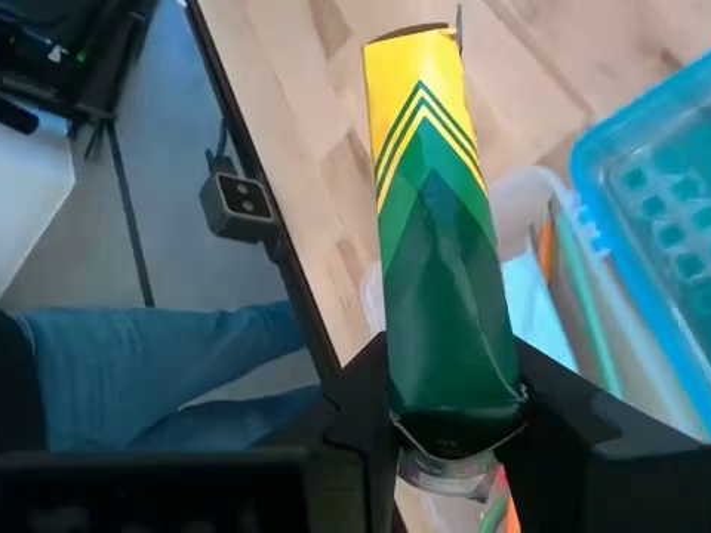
What distance is the yellow-green stick @ column 430, row 222 from the camera at in metres? Tell me briefly. If it isn't there, say not visible.
Approximately 0.087 m.
